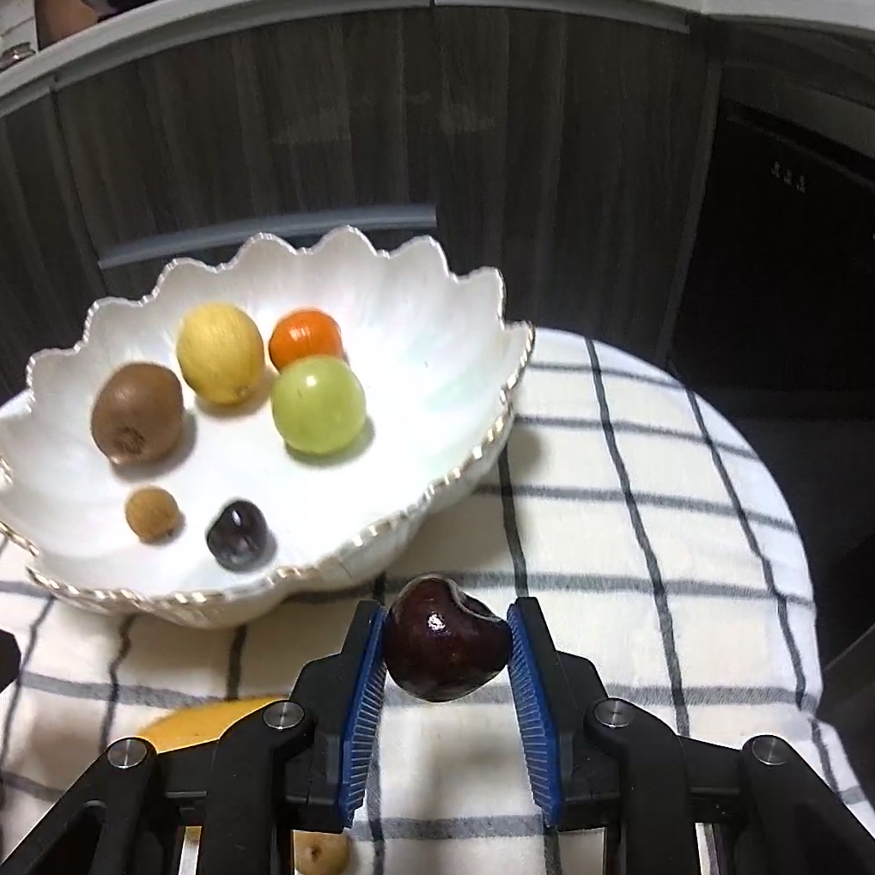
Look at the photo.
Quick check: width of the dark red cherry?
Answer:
27 millimeters
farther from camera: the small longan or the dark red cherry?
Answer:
the small longan
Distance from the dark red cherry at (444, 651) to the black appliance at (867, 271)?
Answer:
521 millimeters
